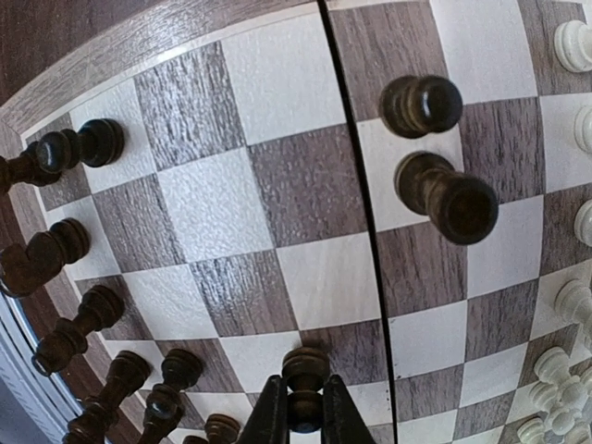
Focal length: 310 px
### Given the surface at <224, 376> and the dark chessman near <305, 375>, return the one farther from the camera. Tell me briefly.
The surface at <224, 376>, by depth.

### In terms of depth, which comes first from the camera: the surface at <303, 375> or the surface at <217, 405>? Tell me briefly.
The nearer one is the surface at <303, 375>.

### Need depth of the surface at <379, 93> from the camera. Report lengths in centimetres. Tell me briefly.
The camera is 7.5 cm from the surface at <379, 93>.

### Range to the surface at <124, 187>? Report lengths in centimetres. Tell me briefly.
That's 9.0 cm.

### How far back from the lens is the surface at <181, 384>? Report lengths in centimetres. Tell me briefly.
The surface at <181, 384> sits about 9.9 cm away.

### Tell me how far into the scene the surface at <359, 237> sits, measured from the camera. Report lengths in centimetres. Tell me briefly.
Estimated at 8.8 cm.

